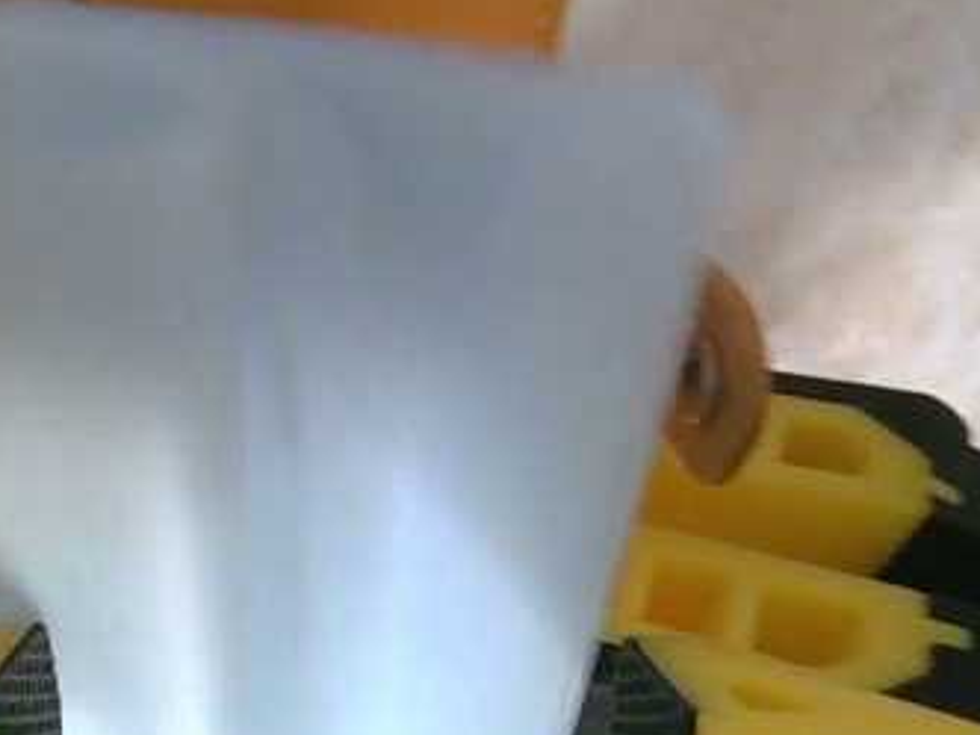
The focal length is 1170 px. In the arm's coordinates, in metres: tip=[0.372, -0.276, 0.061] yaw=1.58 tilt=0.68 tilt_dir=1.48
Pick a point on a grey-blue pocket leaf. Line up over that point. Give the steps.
Grey-blue pocket leaf: at (287, 432)
Spot straight below the gripper: (224, 575)
Offset right in the picture ≈ 0.005 m
Offset up in the picture ≈ 0.015 m
Picture right, in the arm's axes = (cos(yaw), sin(yaw)) = (cos(1.58), sin(1.58)) = (-0.009, 1.000)
Picture up, in the arm's axes = (-sin(yaw), cos(yaw)) = (-1.000, -0.009)
Move = offset right * picture right + offset up * picture up = 0.005 * (-0.009, 1.000) + 0.015 * (-1.000, -0.009) = (-0.015, 0.005) m
Goal = tip + move = (0.372, -0.276) + (-0.015, 0.005) = (0.357, -0.271) m
Distance to move = sqrt((-0.015)^2 + 0.005^2) = 0.016 m
Lined up before moving (within 0.02 m)? 0.016 < 0.02, so yes
